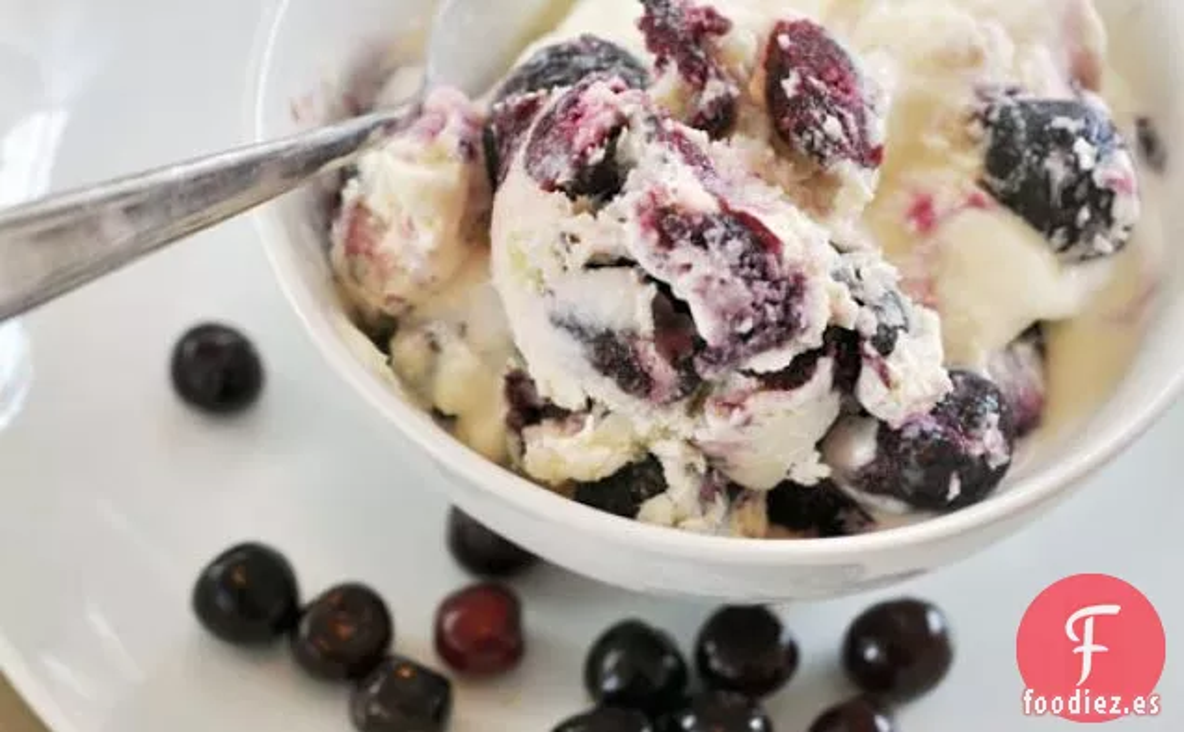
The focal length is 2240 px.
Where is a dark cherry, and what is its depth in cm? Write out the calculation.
Location: (933, 449)
Endpoints: (836, 475), (1013, 429)
Span in the image = √((1013 - 836)² + (475 - 429)²) = 183 px
Actual span ≈ 2.6 cm
Distance = focal length · actual span / span in the image = 2240 · 2.6 / 183 = 31.8 cm
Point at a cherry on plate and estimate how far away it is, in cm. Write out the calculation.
Location: (898, 650)
Endpoints: (847, 669), (948, 630)
Span in the image = √((948 - 847)² + (669 - 630)²) = 108 px
Actual span ≈ 1.7 cm
Distance = focal length · actual span / span in the image = 2240 · 1.7 / 108 = 35.3 cm
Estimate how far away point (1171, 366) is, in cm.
32.5
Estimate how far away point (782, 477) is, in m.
0.318
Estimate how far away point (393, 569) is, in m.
0.363
